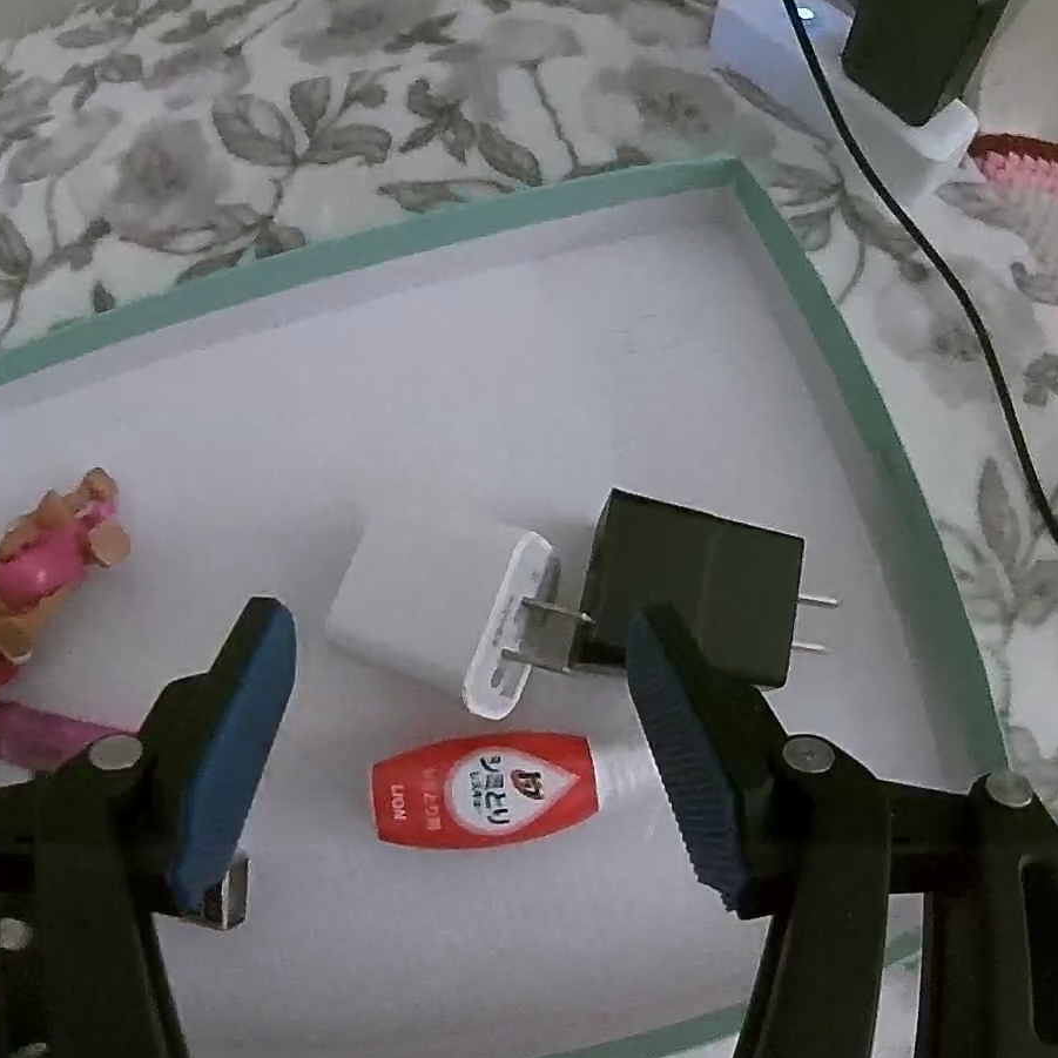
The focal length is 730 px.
If the robot pushed the black adapter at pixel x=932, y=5 sideways toward the white charger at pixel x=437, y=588, would it push to the left or right, as seen by the camera?
Answer:
left
If a robot mixed up left and right and fetched what it thought was the right one of the black adapter and the white charger in this image, which would it bring, the black adapter or the white charger?
Answer:
the white charger
If a level laser beam moves upward across the image from its bottom, which of the white charger or the black adapter does it cross first?
Answer:
the white charger
